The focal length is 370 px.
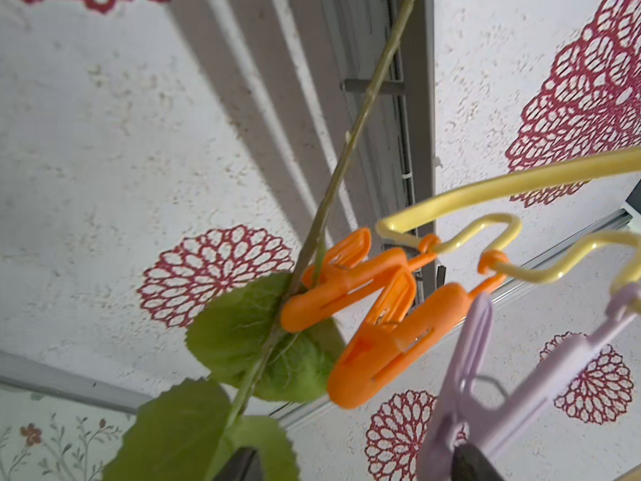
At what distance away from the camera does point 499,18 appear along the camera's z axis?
31.5 cm

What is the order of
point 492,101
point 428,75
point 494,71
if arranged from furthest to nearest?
point 492,101, point 494,71, point 428,75

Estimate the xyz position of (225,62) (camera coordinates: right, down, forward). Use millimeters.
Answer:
(-64, -116, 273)

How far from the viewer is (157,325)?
1.461 feet

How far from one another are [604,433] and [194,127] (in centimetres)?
82.2

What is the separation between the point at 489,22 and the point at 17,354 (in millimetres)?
521

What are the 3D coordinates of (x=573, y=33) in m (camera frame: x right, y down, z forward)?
(0.260, -0.198, 0.356)

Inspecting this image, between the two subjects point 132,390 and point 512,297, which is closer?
point 132,390

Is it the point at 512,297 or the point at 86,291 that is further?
the point at 512,297

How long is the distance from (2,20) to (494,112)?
404 mm

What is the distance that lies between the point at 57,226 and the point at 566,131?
0.577 m

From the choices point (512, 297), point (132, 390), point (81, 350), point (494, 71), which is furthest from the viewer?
point (512, 297)

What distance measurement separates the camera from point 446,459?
0.451 ft

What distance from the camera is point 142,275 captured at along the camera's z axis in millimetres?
387

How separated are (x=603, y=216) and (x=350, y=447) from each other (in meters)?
0.742

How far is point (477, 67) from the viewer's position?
13.63 inches

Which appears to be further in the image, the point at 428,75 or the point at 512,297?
the point at 512,297

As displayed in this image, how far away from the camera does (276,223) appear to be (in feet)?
1.320

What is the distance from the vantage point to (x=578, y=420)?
2.110 ft

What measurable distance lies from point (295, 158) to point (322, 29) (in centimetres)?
10.8

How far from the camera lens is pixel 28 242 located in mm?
318

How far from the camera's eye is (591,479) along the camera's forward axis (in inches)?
23.42

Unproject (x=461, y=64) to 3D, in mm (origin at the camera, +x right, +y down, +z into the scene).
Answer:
(132, -154, 336)
